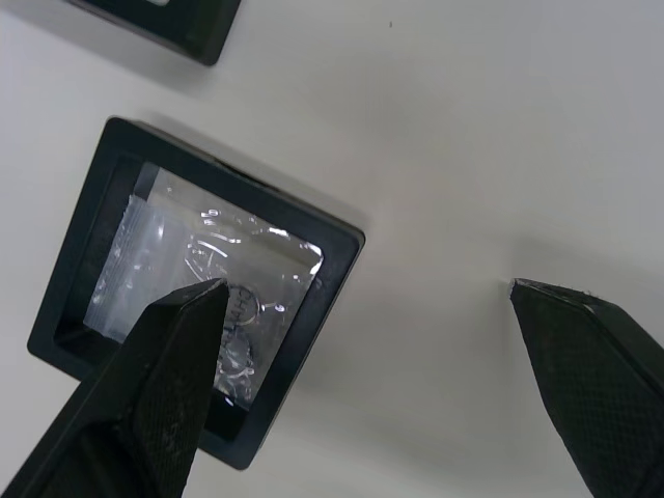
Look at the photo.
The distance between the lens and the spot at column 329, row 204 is 0.108 m.
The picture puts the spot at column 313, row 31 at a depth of 0.103 m.
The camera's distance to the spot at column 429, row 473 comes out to 0.110 m.
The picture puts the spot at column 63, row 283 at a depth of 0.104 m.
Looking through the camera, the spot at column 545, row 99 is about 0.097 m away.
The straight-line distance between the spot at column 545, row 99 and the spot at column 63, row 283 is 0.128 m.
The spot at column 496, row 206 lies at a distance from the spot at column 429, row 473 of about 0.074 m.
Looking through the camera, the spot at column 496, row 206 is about 0.102 m away.
